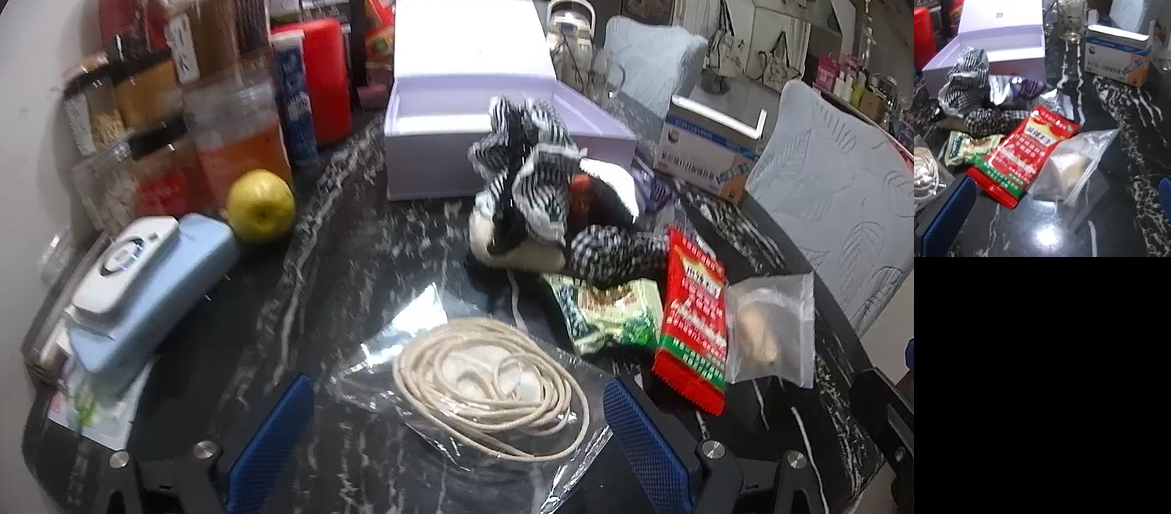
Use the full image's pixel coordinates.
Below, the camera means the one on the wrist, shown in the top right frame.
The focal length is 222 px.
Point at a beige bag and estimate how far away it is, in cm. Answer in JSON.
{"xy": [1072, 167], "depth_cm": 18.8}
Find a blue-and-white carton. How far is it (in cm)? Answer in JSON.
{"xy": [1119, 55], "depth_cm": 37.3}
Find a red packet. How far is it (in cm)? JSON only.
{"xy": [1029, 152], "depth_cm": 23.1}
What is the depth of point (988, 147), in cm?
24.0
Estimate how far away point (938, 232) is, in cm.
6.6
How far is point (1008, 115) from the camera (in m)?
0.269
